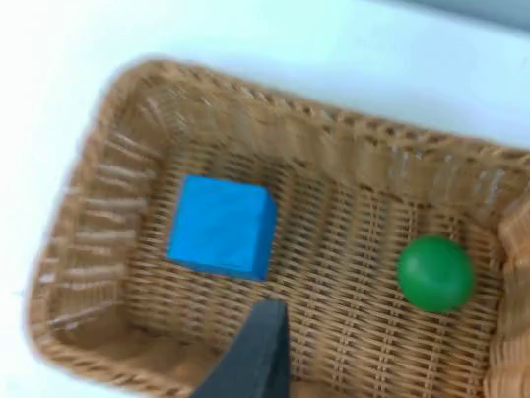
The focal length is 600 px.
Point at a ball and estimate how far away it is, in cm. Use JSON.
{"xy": [436, 277], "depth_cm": 34.2}
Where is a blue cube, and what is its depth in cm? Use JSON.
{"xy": [224, 223], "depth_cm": 33.2}
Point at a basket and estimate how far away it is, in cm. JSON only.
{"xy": [360, 183], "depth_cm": 38.9}
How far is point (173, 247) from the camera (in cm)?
33.2
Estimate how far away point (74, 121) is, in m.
0.425
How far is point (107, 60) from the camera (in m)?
0.433
